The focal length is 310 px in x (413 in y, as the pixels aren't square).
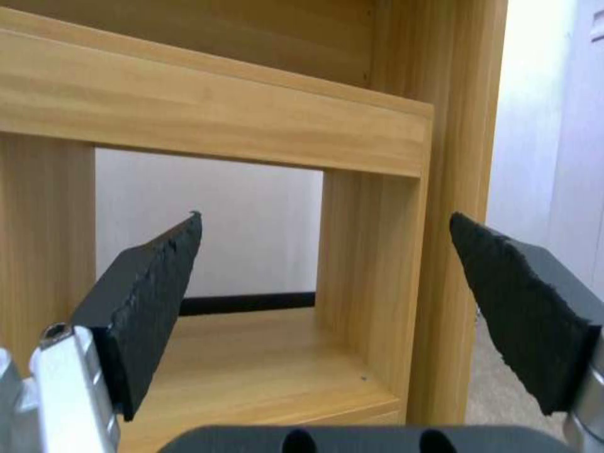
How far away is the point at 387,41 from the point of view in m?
0.736

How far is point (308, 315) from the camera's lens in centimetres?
82.0

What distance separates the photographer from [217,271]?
3.307 ft

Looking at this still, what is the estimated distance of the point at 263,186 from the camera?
1.023 meters

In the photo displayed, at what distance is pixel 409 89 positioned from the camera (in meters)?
0.662

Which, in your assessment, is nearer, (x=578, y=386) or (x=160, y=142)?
(x=578, y=386)

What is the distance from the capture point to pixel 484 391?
0.751 meters

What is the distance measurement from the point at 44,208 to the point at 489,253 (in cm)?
53.5

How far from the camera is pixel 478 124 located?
521 mm

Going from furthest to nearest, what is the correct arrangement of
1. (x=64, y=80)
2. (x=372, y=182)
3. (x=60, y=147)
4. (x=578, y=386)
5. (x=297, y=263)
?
(x=297, y=263) → (x=372, y=182) → (x=60, y=147) → (x=64, y=80) → (x=578, y=386)

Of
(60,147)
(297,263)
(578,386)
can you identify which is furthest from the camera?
(297,263)

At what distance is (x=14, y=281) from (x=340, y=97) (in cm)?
43.8

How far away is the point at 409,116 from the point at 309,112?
0.167 meters

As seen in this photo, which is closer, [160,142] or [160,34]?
[160,142]

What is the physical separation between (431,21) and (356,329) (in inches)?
19.69

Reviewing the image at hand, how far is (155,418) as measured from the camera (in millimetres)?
461

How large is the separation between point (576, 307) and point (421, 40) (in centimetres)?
66.1

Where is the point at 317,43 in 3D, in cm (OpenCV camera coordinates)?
(3.8, -33.1, 75.0)

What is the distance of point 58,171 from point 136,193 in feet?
1.463

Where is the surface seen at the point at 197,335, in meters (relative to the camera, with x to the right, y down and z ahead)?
(-0.228, 0.185, 0.673)

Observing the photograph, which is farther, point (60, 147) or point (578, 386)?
point (60, 147)

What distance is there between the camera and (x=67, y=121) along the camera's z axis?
0.322 m

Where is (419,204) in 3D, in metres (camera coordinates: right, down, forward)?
(0.198, -0.024, 0.513)
